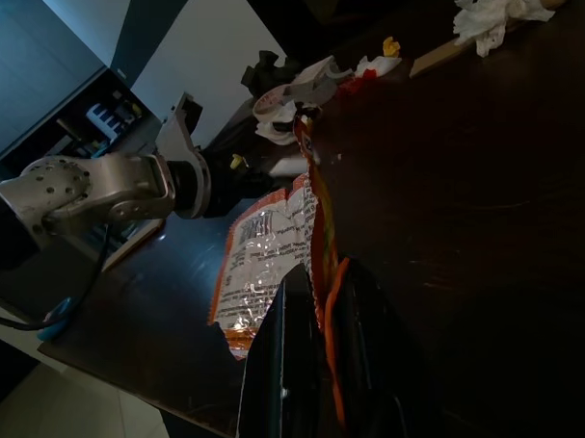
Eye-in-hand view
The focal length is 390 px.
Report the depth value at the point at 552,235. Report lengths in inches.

about 7.2 in

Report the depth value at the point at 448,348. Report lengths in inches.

about 7.0 in

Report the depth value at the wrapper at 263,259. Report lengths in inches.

about 5.8 in

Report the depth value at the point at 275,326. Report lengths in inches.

about 3.2 in

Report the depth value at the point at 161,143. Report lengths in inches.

about 15.4 in

